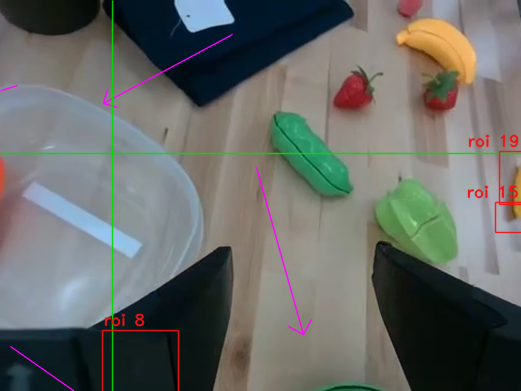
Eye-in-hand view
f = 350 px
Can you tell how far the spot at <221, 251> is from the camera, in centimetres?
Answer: About 10.2 centimetres
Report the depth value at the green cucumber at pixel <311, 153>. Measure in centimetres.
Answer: About 28.6 centimetres
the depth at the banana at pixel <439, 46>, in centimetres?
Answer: About 38.0 centimetres
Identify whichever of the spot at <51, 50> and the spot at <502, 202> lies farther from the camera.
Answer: The spot at <502, 202>
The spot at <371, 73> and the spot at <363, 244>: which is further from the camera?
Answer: The spot at <371, 73>
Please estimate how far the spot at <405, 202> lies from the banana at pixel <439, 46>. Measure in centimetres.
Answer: About 21.3 centimetres
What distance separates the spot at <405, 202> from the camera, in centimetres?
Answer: About 27.7 centimetres
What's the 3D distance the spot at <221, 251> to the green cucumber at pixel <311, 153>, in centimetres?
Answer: About 19.7 centimetres
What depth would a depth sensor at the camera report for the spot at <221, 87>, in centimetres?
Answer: About 31.4 centimetres
